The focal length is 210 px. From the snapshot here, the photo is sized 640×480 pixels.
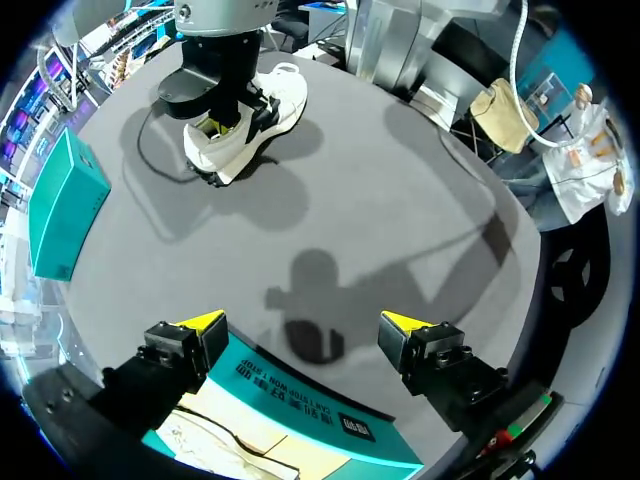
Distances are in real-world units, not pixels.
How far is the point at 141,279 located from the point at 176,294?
0.297 ft

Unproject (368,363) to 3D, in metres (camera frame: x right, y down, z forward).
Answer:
(0.087, 0.196, 0.285)

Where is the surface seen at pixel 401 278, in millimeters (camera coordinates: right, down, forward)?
(143, 63, 318)

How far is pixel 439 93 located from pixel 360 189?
954 millimetres

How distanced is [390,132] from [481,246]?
0.308 metres

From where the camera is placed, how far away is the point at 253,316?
0.293 m

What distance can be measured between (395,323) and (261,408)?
0.526 ft

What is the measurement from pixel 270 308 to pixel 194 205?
0.219 meters

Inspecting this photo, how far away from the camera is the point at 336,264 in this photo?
31.8cm

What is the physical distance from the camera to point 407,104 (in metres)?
0.409

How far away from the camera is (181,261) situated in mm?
303

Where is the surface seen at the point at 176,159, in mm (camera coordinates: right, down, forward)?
(-280, -164, 345)

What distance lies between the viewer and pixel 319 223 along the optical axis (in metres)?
0.331

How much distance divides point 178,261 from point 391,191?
38.7 centimetres

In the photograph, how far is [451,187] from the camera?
1.191ft

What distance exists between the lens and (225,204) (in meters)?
0.330

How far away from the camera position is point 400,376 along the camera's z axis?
0.281m

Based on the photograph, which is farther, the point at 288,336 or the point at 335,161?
the point at 335,161

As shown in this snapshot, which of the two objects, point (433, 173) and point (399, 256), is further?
point (433, 173)

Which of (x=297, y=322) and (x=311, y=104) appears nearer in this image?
(x=297, y=322)

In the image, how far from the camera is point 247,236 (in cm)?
32.0
